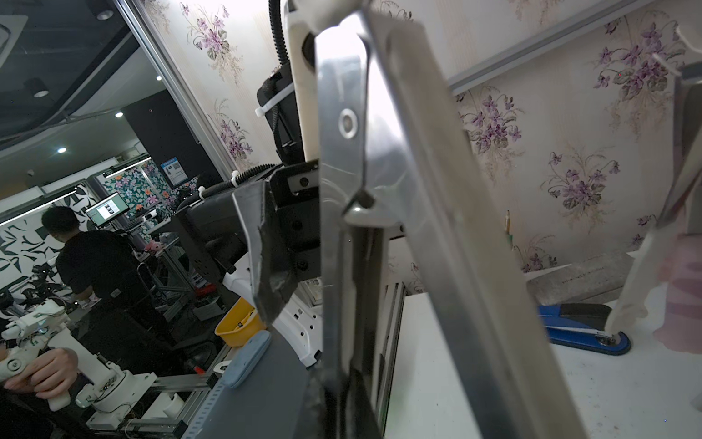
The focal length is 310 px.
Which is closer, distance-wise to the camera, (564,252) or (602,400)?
(602,400)

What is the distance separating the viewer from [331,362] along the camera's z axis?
0.086 m

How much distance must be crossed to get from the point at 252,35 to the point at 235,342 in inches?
29.28

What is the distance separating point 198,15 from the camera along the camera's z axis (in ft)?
2.057

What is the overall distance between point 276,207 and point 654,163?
2.266 feet

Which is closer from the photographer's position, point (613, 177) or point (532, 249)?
point (613, 177)

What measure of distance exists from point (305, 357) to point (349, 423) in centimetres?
44.4

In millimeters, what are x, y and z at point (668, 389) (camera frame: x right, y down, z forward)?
(387, 193, 400)

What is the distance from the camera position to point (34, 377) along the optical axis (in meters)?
0.687

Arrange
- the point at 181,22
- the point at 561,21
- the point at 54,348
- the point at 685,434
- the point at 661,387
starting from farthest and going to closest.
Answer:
the point at 54,348 → the point at 181,22 → the point at 561,21 → the point at 661,387 → the point at 685,434

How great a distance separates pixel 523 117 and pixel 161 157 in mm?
876

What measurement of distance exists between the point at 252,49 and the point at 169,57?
0.224 meters

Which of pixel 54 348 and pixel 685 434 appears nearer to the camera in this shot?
pixel 685 434

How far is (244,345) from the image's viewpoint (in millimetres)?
833

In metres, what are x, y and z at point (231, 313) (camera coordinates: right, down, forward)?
(-0.383, 0.279, 0.962)

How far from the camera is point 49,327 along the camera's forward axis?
0.770 m

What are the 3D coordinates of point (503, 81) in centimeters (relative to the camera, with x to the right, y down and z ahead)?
(27.1, -23.1, 55.9)

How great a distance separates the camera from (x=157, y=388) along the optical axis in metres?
0.922

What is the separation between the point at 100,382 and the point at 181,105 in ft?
2.641

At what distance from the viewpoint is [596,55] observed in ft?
1.676

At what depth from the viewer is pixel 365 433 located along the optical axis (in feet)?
0.234

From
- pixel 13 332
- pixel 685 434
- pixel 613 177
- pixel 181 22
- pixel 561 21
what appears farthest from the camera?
pixel 13 332

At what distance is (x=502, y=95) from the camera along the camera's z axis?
569 mm
